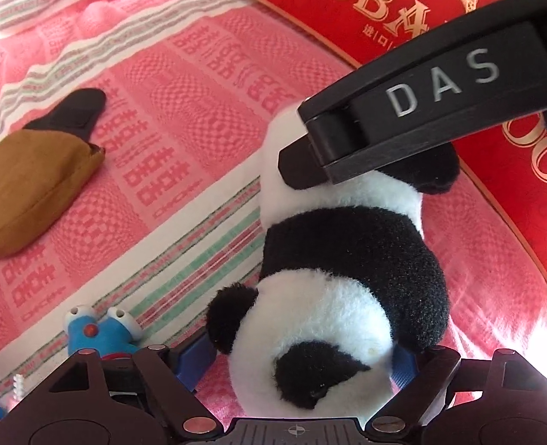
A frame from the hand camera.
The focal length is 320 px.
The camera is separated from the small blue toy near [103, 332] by 5 inches.
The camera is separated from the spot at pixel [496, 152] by 7 inches.
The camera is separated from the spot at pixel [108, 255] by 7 inches.
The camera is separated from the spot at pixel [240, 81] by 9 inches.
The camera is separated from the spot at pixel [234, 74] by 9 inches.
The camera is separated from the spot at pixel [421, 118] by 2 inches.
